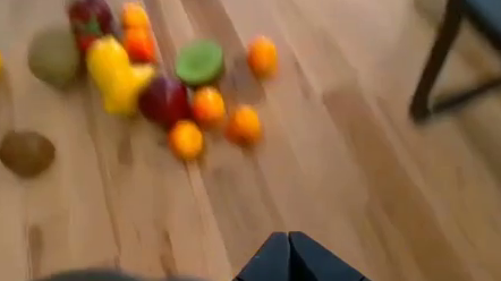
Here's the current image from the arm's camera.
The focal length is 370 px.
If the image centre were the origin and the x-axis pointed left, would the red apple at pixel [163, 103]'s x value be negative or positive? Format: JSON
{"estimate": "positive"}
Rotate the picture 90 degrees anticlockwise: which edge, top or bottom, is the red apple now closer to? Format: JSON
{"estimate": "bottom"}
